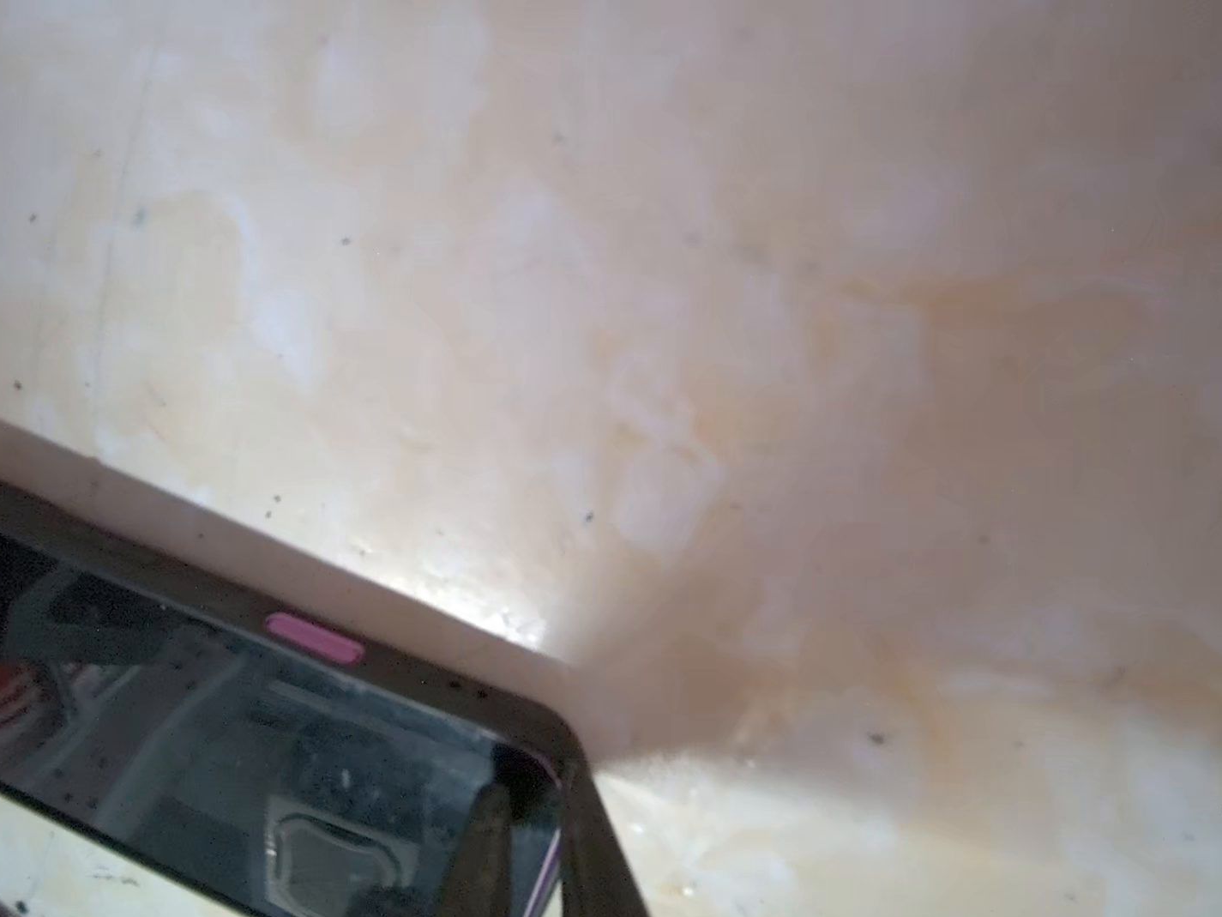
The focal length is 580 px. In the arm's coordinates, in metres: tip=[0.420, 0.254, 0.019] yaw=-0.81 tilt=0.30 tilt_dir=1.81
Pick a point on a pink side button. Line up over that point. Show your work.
Pink side button: pixel (313, 636)
Where the gripper would land: (538, 801)
Error right in the picture ≈ -0.042 m
Error up in the picture ≈ 0.024 m
Picture right, in the arm's axes = (cos(yaw), sin(yaw)) = (cos(-0.81), sin(-0.81)) = (0.689, -0.724)
Picture up, in the arm's axes = (-sin(yaw), cos(yaw)) = (0.724, 0.689)
Move = error right * picture right + error up * picture up = -0.042 * (0.689, -0.724) + 0.024 * (0.724, 0.689) = (-0.012, 0.047) m
Goal = tip + move = (0.420, 0.254) + (-0.012, 0.047) = (0.408, 0.301) m
Length of the move = sqrt((-0.012)^2 + 0.047^2) = 0.049 m
Lined up before moving (within 0.02 m)? 0.049 >= 0.02, so no
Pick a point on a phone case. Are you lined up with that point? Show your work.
Phone case: pixel (127, 552)
Where the gripper would land: (538, 801)
Error right in the picture ≈ -0.081 m
Error up in the picture ≈ 0.035 m
Picture right, in the arm's axes = (cos(yaw), sin(yaw)) = (cos(-0.81), sin(-0.81)) = (0.689, -0.724)
Picture up, in the arm's axes = (-sin(yaw), cos(yaw)) = (0.724, 0.689)
Move = error right * picture right + error up * picture up = -0.081 * (0.689, -0.724) + 0.035 * (0.724, 0.689) = (-0.030, 0.083) m
Goal = tip + move = (0.420, 0.254) + (-0.030, 0.083) = (0.390, 0.337) m
Length of the move = sqrt((-0.030)^2 + 0.083^2) = 0.088 m
Lined up (within 0.02 m)? 0.088 >= 0.02, so no
